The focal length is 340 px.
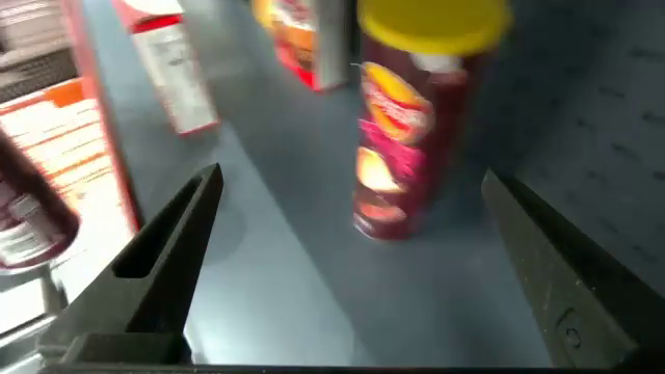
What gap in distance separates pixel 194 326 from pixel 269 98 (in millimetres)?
288

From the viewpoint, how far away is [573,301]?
7.7 cm

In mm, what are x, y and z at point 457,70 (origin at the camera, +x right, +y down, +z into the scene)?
(63, -57, 169)

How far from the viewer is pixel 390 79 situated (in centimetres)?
18.4

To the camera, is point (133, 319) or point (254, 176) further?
point (254, 176)

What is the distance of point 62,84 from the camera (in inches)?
26.67

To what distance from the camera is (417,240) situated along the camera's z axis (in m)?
0.334

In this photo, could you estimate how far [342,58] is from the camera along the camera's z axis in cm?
40.8

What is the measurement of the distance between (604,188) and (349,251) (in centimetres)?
20.1

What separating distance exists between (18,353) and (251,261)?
0.325 meters

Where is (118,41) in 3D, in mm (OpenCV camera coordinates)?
(-330, -225, 529)

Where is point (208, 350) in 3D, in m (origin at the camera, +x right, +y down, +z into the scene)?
(-0.100, 0.136, 0.278)

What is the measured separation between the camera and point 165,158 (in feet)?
1.277

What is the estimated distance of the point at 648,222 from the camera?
0.626 feet

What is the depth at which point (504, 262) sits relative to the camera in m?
0.320

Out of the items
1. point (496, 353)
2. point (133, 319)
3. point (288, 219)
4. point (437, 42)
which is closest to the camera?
point (133, 319)

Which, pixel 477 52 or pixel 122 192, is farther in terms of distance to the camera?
pixel 122 192

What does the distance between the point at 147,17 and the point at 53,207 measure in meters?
0.179

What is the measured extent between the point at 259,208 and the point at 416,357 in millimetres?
200

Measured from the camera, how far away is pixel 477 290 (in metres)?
0.305

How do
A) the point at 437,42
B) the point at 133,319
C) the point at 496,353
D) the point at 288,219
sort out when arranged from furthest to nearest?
the point at 288,219, the point at 496,353, the point at 437,42, the point at 133,319

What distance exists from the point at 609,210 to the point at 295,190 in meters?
0.262

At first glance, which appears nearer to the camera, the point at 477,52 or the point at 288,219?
the point at 477,52
